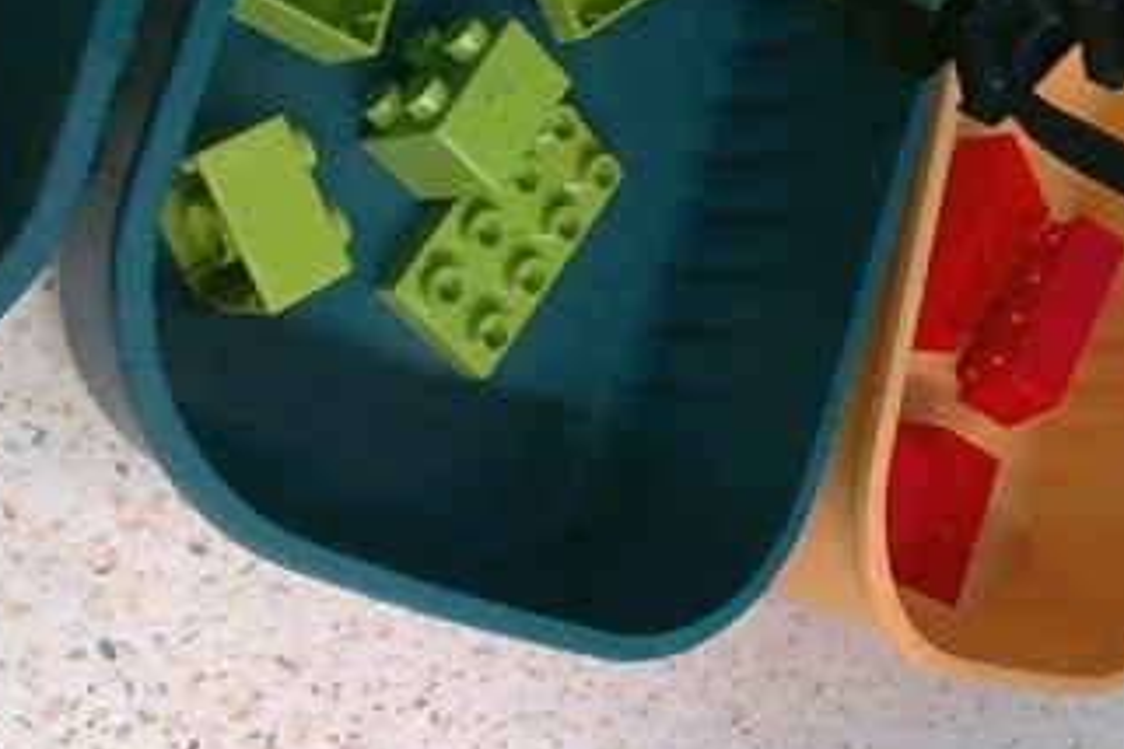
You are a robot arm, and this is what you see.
Moving the orange tray at 1066,607 horizontally to reach the small light-green plastic brick at 460,117: right or left?
a: right
b: left
Answer: b
Using the small light-green plastic brick at 460,117 as the baseline, is the orange tray at 1066,607 farther from the camera or closer to it?
a: closer
b: farther
Answer: b
Is the small light-green plastic brick at 460,117 too wide to grasp if the fingers open to 68 millimeters?
a: Yes
b: No
Answer: b
